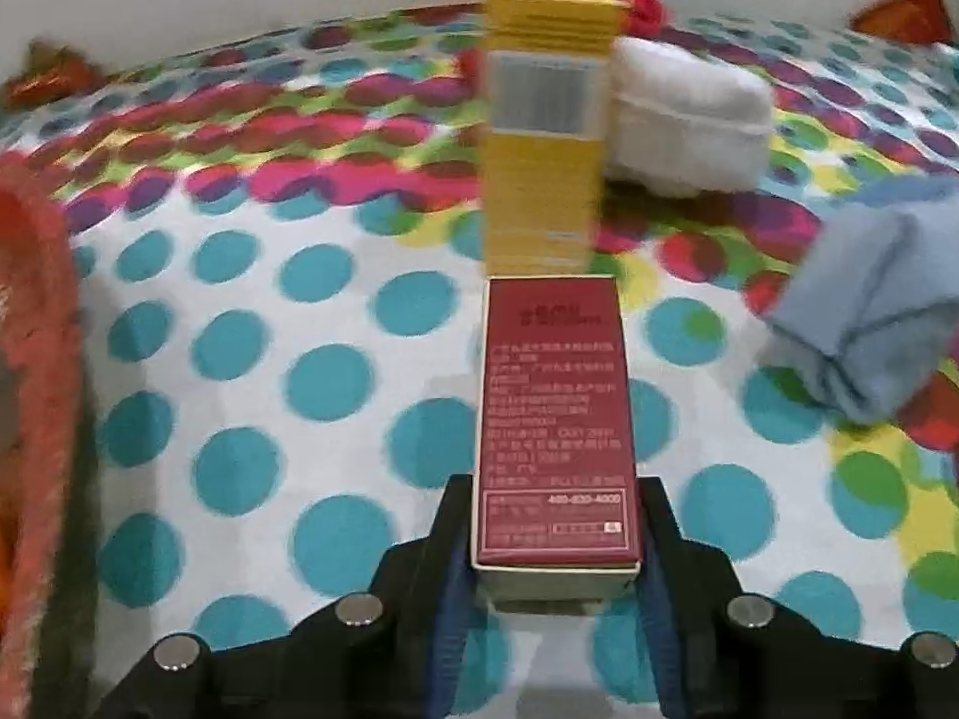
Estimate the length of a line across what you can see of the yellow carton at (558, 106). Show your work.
True span ≈ 2.7 cm
Opposite edges: (488, 104), (609, 108)
Apparent span = √((609 - 488)² + (108 - 104)²) = 121 px
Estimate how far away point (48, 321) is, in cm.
10.8
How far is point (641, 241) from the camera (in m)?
0.191
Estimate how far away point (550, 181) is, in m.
0.149
